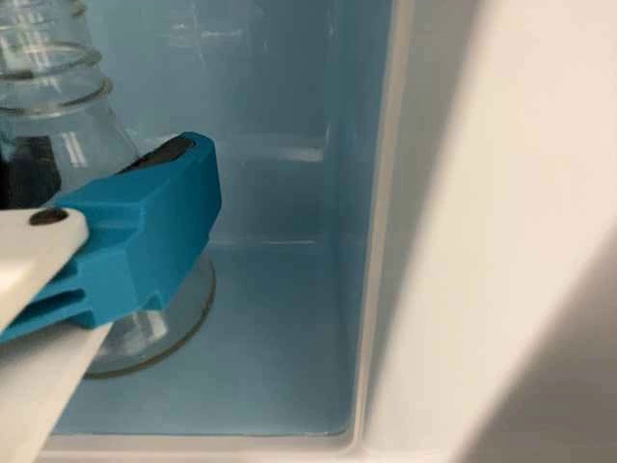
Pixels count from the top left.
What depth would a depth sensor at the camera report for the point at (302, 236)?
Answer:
About 255 mm.
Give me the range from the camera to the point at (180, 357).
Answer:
About 186 mm.
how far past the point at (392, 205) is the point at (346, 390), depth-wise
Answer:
About 77 mm.
